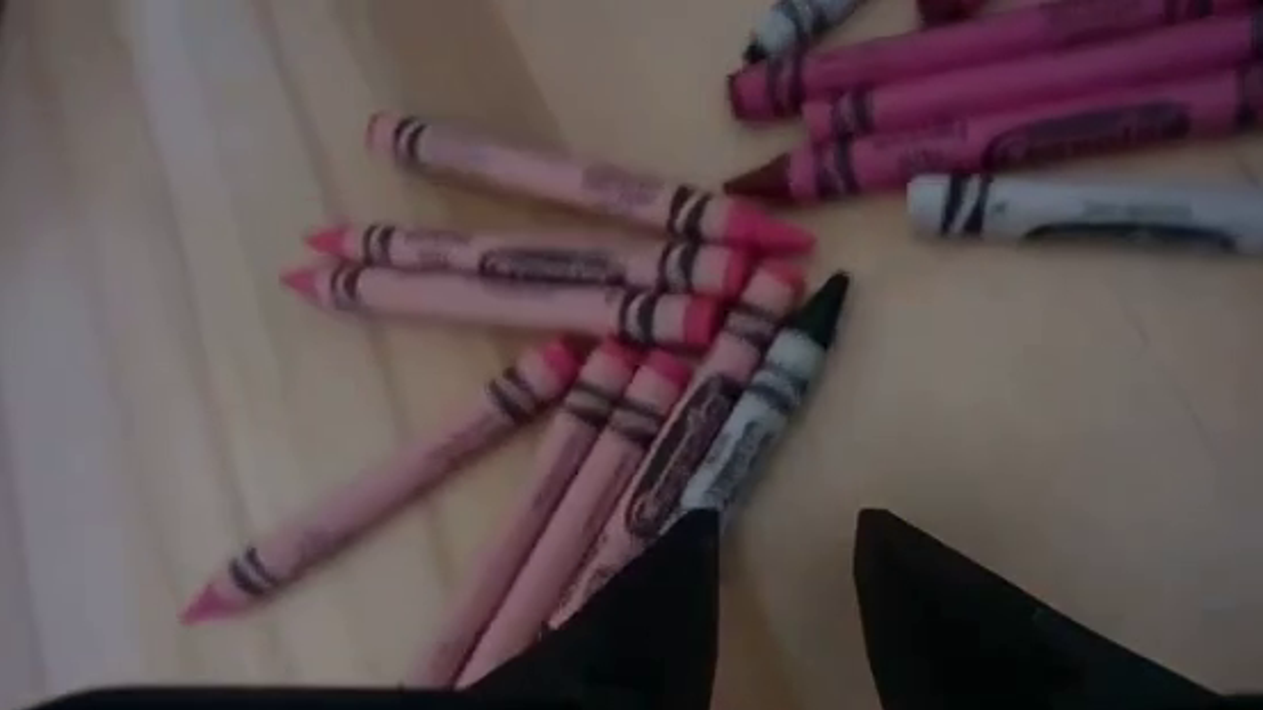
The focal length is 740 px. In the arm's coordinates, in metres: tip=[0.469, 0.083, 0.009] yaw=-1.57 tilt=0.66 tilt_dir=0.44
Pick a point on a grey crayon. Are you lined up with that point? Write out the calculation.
Grey crayon: pixel (754, 428)
Where the gripper would land, going straight down: (806, 548)
Offset right in the picture ≈ -0.006 m
Offset up in the picture ≈ 0.018 m
Picture right, in the arm's axes = (cos(yaw), sin(yaw)) = (cos(-1.57), sin(-1.57)) = (0.001, -1.000)
Picture up, in the arm's axes = (-sin(yaw), cos(yaw)) = (1.000, 0.001)
Move = offset right · picture right + offset up · picture up = -0.006 · (0.001, -1.000) + 0.018 · (1.000, 0.001) = (0.018, 0.006) m
New position = tip + move = (0.469, 0.083) + (0.018, 0.006) = (0.487, 0.089) m
Distance to move = √(0.018² + 0.006²) = 0.019 m
Lined up (within 0.02 m)? 0.019 < 0.02, so yes
